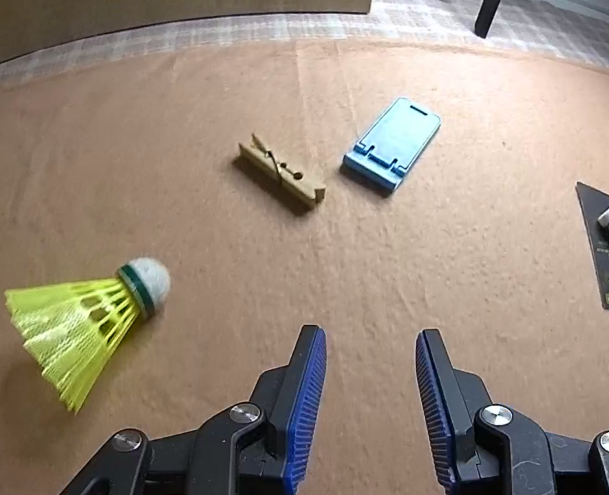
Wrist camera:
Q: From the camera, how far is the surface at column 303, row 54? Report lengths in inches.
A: 11.6 inches
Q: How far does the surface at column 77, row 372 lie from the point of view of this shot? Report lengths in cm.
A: 14.7 centimetres
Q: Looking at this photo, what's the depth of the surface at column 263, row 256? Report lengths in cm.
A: 21.8 centimetres
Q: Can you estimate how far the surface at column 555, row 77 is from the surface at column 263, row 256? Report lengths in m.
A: 0.327 metres
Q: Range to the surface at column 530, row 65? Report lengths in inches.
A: 12.4 inches
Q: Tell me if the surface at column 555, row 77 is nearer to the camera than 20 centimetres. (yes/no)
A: no
